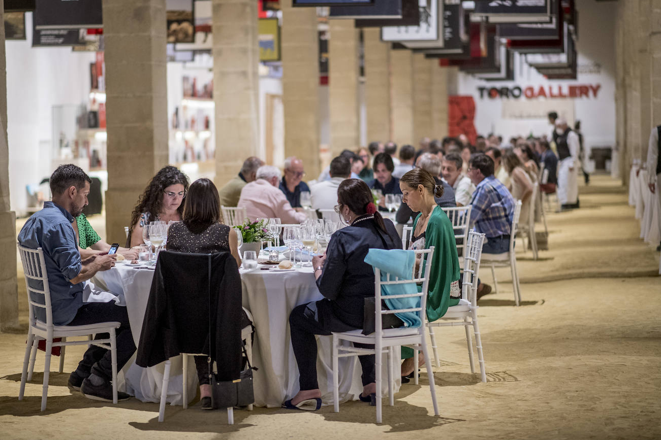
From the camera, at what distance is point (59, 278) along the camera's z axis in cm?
499

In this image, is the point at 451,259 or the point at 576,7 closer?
the point at 451,259

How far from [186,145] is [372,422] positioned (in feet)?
56.3

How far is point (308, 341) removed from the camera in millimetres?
4902

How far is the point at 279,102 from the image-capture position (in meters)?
33.6

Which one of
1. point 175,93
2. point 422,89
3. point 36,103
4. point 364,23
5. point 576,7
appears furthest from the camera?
point 576,7

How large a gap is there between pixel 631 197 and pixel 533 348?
1212cm

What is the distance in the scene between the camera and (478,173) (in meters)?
8.24

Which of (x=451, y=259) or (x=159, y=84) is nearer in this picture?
(x=451, y=259)

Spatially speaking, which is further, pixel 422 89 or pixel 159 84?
pixel 422 89

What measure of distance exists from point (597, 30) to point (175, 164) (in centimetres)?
2232

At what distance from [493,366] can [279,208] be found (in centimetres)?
277

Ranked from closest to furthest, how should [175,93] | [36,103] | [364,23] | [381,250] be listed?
[381,250], [364,23], [36,103], [175,93]

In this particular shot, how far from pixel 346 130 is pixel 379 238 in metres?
14.7

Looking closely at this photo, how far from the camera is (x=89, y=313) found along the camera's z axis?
16.7 ft

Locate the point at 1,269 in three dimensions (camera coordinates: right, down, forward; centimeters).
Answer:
(-268, 40, 726)

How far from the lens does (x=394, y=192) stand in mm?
9686

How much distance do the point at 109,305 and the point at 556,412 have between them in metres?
2.57

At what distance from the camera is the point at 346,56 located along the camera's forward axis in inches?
755

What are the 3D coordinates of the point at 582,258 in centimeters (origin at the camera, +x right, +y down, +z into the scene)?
(326, 50, 1152)

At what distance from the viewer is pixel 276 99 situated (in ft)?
109

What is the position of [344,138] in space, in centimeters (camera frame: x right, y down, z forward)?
(31, -177, 1931)

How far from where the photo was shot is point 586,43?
36.4 metres
